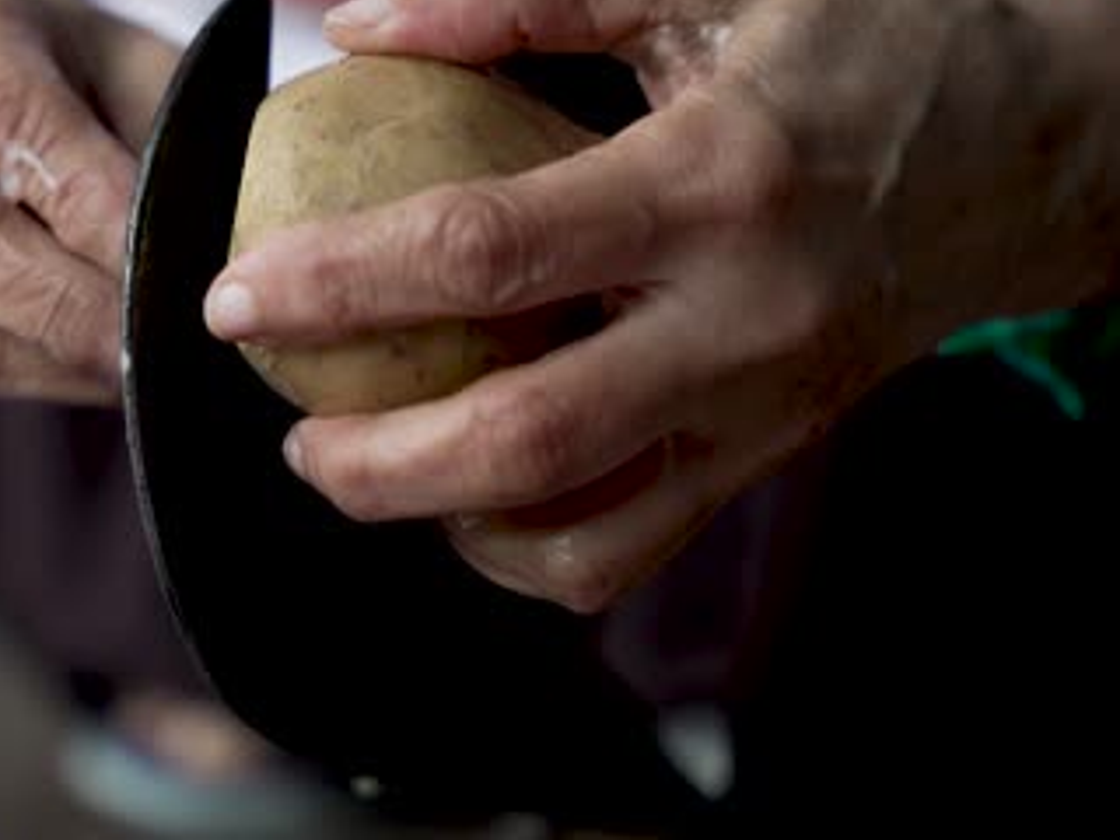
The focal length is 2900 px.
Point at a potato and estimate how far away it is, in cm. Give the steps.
Location: (376, 166)
Endpoints: (372, 411), (404, 57)
Size in pixels = √((404 - 372)² + (411 - 57)²) = 355 px
Actual size ≈ 5.8 cm
Distance from the camera = focal length × actual size / size in pixels = 2900 × 5.8 / 355 = 47.4 cm
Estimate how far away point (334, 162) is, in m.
0.471
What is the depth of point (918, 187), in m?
0.471
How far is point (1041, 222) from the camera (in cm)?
50.3
